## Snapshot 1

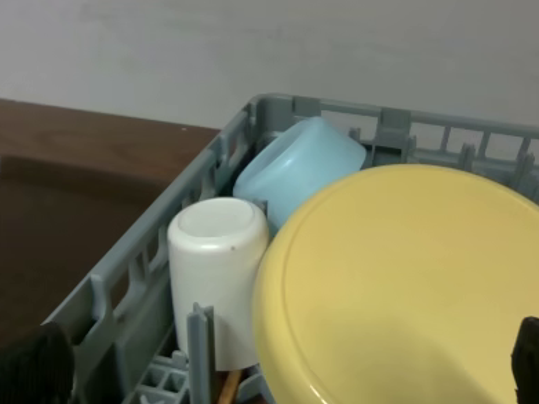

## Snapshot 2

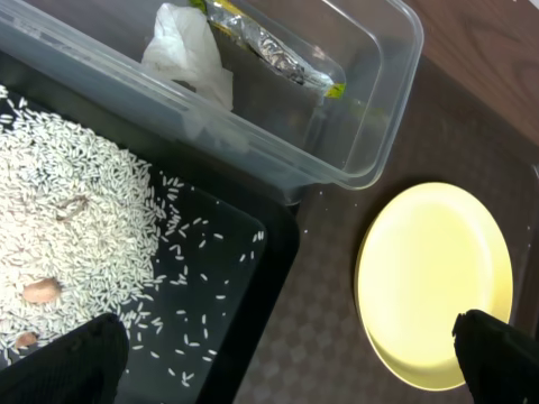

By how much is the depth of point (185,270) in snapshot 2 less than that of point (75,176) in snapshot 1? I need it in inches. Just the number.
8.9
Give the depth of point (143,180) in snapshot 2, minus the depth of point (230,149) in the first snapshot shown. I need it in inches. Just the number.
-5.0
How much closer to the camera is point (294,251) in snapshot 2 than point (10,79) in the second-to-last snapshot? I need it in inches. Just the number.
15.9
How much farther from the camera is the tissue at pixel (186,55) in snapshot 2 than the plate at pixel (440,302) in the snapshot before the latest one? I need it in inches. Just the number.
1.8
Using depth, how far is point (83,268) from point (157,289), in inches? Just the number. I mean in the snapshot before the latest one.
5.4
